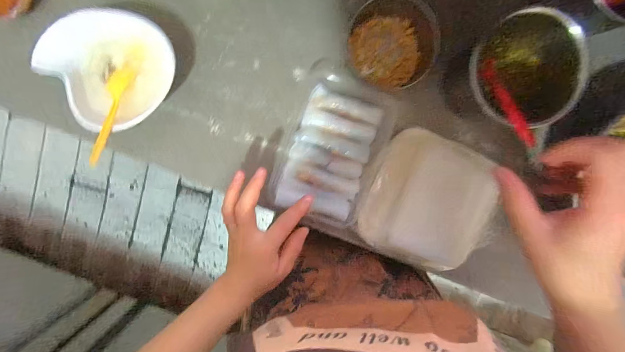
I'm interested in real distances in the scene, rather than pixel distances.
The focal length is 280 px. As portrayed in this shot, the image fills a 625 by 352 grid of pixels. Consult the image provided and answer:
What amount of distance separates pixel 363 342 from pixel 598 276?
172mm

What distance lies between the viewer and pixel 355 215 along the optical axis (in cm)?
35.1

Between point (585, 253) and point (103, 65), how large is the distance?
490 mm

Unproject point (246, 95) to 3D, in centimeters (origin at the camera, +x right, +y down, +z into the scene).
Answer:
(-8.4, -10.2, 36.1)

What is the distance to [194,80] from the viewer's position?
0.356 meters

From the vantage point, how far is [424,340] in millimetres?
212

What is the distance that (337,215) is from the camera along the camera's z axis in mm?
346

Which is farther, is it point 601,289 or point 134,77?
point 134,77

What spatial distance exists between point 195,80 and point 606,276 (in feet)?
1.419

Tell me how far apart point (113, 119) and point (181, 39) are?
12.4cm

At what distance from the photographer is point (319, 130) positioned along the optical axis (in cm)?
35.3

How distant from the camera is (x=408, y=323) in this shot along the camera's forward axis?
239mm

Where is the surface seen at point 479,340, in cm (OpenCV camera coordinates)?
(12.9, 12.7, 22.0)

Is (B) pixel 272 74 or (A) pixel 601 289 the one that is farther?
(B) pixel 272 74

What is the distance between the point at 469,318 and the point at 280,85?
1.039ft

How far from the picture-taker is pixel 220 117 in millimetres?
362

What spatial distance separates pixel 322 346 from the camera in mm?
198

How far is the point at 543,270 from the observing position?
0.703 ft

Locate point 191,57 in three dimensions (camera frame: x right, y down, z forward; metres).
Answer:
(-0.149, -0.147, 0.351)

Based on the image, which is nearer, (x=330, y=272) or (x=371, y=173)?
(x=371, y=173)

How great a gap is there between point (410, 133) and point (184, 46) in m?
0.296
